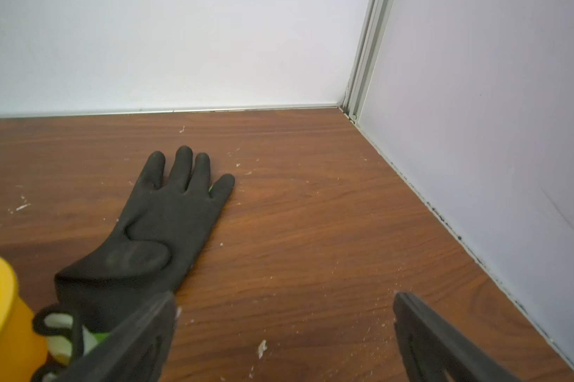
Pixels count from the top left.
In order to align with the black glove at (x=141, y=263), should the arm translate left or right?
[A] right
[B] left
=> [B]
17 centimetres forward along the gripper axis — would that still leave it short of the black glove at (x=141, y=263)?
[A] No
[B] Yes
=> [A]
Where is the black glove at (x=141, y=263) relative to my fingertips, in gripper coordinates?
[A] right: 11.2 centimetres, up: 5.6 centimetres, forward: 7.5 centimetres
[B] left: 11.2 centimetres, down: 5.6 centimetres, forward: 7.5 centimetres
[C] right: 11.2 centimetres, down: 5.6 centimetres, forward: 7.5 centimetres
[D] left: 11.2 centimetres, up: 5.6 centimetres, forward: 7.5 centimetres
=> [B]
